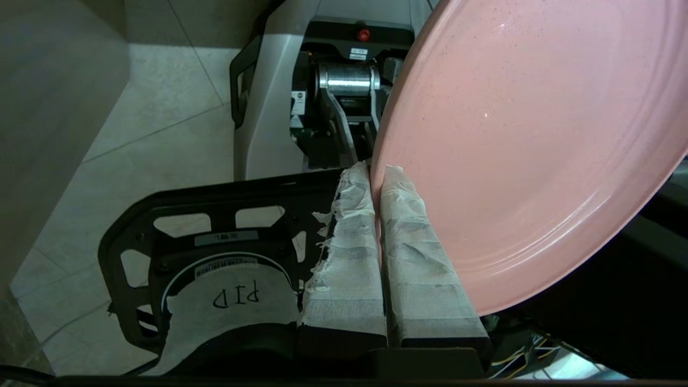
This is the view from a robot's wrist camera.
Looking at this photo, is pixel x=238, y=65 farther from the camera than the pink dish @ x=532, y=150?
yep
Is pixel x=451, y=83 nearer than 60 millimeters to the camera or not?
nope
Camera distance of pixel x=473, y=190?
189 millimeters
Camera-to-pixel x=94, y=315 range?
1303 millimeters
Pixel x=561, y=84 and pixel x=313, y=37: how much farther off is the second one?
602 millimeters
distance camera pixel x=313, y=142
957 millimeters
